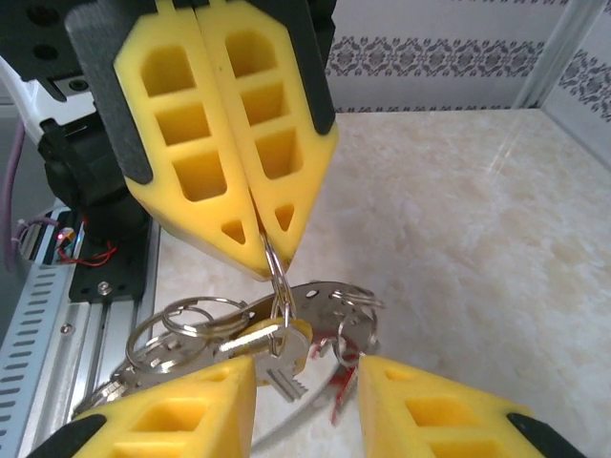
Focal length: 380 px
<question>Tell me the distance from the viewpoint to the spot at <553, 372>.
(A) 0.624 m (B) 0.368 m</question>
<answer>(B) 0.368 m</answer>
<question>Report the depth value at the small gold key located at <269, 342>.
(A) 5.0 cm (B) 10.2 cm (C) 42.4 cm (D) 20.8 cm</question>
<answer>(B) 10.2 cm</answer>
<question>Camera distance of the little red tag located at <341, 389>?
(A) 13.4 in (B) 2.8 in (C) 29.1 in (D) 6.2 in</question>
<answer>(A) 13.4 in</answer>
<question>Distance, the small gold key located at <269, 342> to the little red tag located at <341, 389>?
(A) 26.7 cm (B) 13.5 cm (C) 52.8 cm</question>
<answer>(A) 26.7 cm</answer>
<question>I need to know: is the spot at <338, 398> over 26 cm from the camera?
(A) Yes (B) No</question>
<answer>(A) Yes</answer>
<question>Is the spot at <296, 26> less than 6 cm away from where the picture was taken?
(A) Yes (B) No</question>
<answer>(B) No</answer>
